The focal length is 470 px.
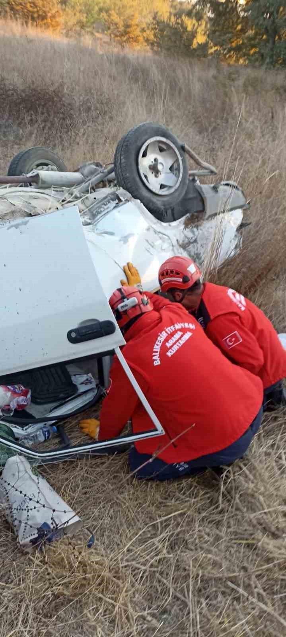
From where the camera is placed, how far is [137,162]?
372cm

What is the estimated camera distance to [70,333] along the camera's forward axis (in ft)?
7.41

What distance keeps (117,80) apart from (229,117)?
2.51 meters

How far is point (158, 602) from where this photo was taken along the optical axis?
6.91 ft

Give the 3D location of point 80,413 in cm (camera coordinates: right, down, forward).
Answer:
(-42, 64, 316)

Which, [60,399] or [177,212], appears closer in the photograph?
[60,399]

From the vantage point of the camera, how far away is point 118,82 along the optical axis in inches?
363

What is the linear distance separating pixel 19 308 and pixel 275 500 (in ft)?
5.43

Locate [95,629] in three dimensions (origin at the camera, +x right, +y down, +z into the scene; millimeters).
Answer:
(-201, 1315, 1981)

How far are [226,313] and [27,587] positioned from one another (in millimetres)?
1811

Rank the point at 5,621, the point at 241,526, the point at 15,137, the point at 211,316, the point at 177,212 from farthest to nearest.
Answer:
the point at 15,137 → the point at 177,212 → the point at 211,316 → the point at 241,526 → the point at 5,621

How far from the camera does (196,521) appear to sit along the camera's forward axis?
244 centimetres

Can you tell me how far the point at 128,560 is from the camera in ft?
7.45

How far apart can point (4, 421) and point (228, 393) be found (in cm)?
133

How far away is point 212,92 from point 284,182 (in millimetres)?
4927

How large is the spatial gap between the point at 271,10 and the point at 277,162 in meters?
6.33

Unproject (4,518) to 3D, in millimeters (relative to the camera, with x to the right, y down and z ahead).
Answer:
(-710, 1023, 2398)

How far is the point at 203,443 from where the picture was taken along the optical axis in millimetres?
2432

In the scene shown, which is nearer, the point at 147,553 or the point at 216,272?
the point at 147,553

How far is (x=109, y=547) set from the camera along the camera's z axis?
2346mm

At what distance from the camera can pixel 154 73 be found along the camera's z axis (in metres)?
9.49

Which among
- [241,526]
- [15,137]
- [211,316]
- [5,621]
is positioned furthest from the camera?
[15,137]

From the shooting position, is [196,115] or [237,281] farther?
[196,115]
